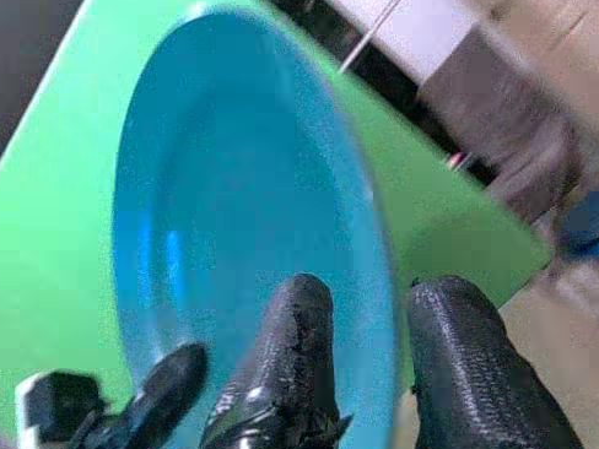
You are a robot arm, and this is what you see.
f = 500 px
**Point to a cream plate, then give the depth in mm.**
Not found.

